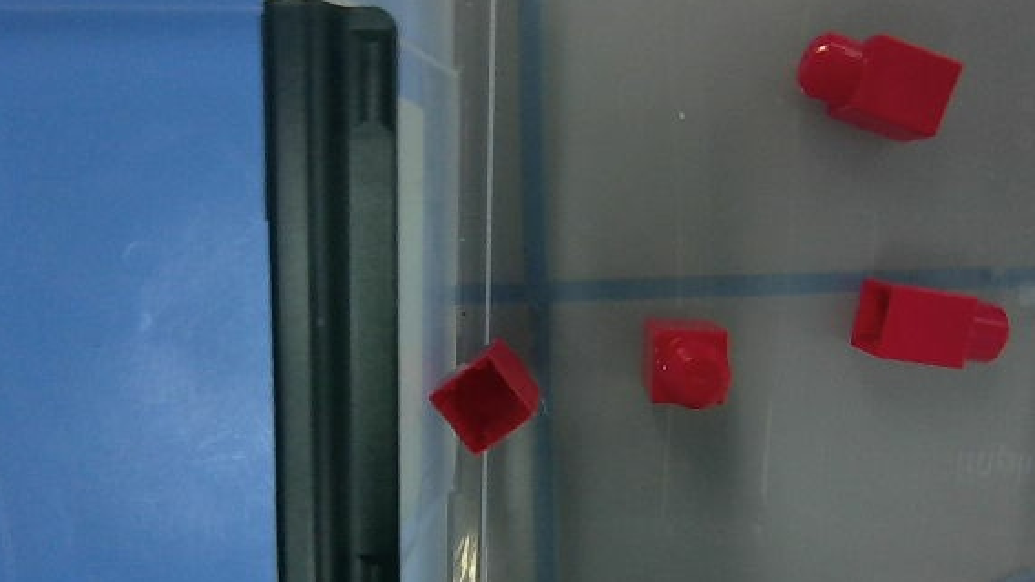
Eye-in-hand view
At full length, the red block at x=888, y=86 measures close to 6.0 centimetres.
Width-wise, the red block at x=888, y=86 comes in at 3.7 centimetres.
